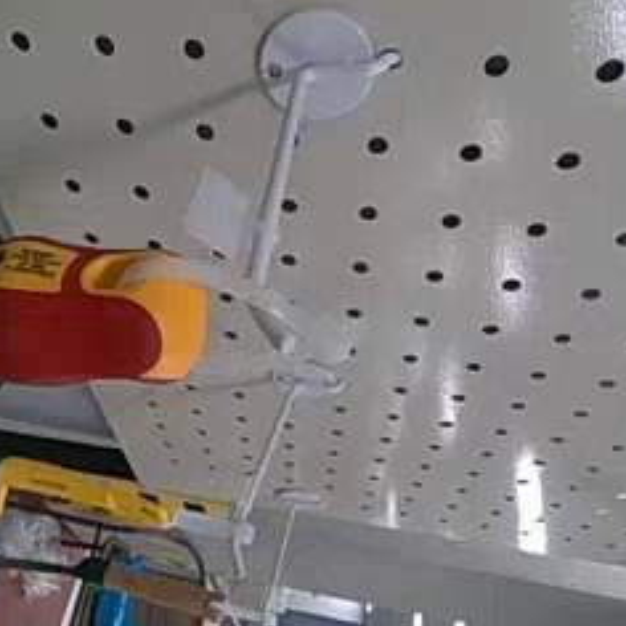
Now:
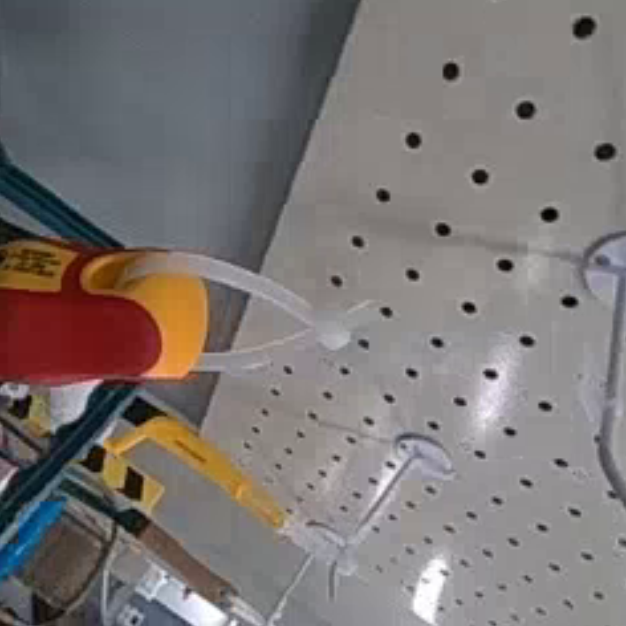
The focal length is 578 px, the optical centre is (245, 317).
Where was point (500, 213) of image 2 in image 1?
[154, 76]
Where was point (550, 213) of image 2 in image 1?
[194, 47]
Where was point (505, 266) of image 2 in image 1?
[206, 133]
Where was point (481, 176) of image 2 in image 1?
[106, 44]
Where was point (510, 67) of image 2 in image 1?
out of view
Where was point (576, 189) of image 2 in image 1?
[194, 3]
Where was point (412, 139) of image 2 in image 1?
[21, 41]
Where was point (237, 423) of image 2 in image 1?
[143, 427]
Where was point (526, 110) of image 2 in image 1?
out of view
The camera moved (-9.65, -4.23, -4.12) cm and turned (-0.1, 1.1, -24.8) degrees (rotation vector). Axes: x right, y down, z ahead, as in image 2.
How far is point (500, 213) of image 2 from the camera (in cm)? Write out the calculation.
In image 1: (154, 76)
Lens distortion: small
With the camera's turn undone = (154, 76) rotated by (0.1, -1.1, 24.8) degrees = (253, 56)
Shift in x = 253 - 500 = -247 px
Pixels from centre = 253 - 245 = 8 px
Depth = (focal length × move right - pixels from centre × move ahead) / shift = (578 × (-9.65) - 8 × (-4.12)) / (-247) = (-5577.7 - (-32.96)) / (-247) = -5544.74 / (-247) = 22.4 cm
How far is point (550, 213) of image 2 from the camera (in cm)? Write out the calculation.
In image 1: (194, 47)
Lens distortion: small
With the camera's turn undone = (194, 47) rotated by (0.1, -1.1, 24.8) degrees = (301, 47)
Shift in x = 301 - 550 = -249 px
Pixels from centre = 301 - 245 = 56 px
Depth = (focal length × move right - pixels from centre × move ahead) / shift = (578 × (-9.65) - 56 × (-4.12)) / (-249) = (-5577.7 - (-230.72)) / (-249) = -5346.98 / (-249) = 21.5 cm
